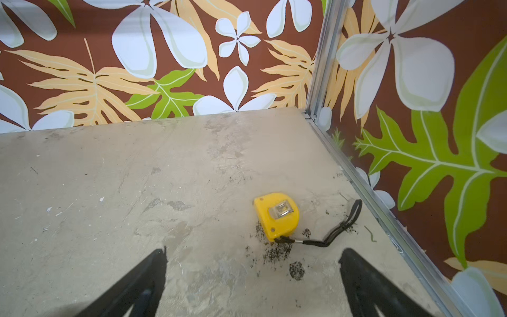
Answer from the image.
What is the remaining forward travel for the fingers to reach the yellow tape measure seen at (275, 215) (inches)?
Around 4.6 in.
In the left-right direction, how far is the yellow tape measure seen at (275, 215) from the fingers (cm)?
Right: 2.9 cm.
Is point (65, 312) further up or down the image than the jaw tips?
Down.
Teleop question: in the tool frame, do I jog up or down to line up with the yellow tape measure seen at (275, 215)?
Down.
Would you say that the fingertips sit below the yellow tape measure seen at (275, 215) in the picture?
Yes.
